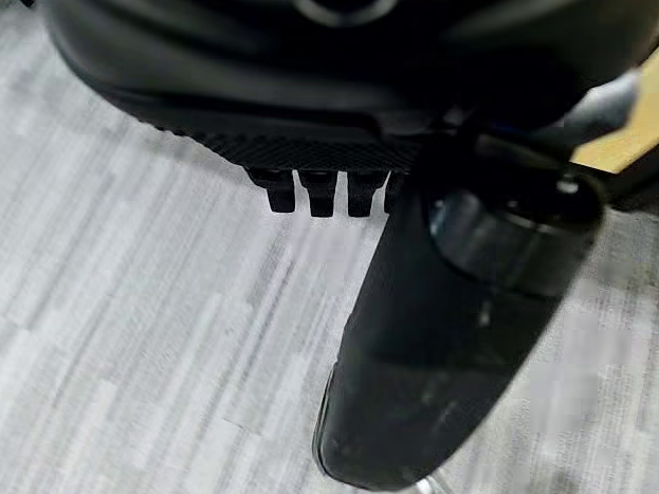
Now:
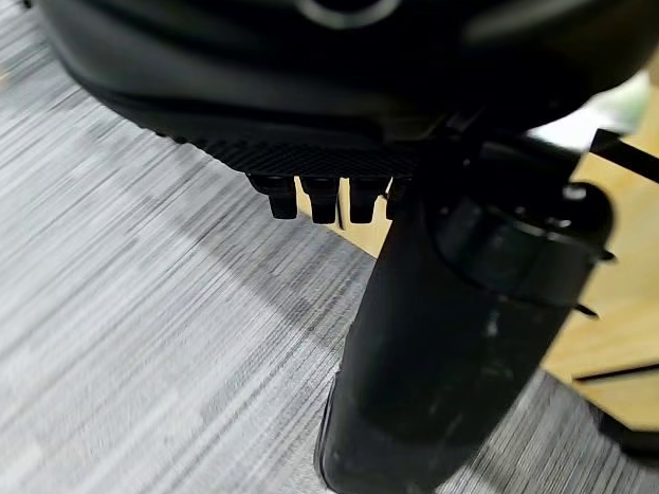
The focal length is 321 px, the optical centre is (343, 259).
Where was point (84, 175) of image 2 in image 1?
[35, 146]
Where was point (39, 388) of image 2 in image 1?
[82, 334]
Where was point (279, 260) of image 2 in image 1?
hidden
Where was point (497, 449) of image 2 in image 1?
hidden
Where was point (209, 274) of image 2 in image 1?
[205, 192]
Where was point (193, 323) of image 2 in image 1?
[207, 235]
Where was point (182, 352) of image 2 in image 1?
[207, 260]
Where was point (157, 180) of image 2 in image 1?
[115, 128]
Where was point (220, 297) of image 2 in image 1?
[223, 208]
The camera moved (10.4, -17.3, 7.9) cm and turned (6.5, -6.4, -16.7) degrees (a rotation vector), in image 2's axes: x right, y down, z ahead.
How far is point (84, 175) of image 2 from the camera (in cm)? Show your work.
Same point in image 1: (35, 146)
Lens distortion: small
With the camera's turn undone = (35, 146) rotated by (-6.5, 6.4, 16.7) degrees = (141, 125)
Parallax in x = 141 - 84 = 57 px
Pixels from centre = 141 - 343 = -202 px
Depth = (focal length · move right - pixels from centre · move ahead) / parallax = (321 · 10.4 - (-202) · 7.9) / 57 = (3338.4 - (-1595.8)) / 57 = 4934.2 / 57 = 86.6 cm
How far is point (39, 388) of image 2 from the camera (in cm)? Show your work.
Same point in image 1: (82, 334)
Lens distortion: small
With the camera's turn undone = (82, 334) rotated by (-6.5, 6.4, 16.7) degrees = (118, 296)
Parallax in y = 296 - 388 = -92 px
Pixels from centre = 296 - 259 = 37 px
Depth = (focal length · move down - pixels from centre · move ahead) / parallax = (321 · (-17.3) - 37 · 7.9) / (-92) = (-5553.3 - 292.3) / (-92) = -5845.6 / (-92) = 63.5 cm
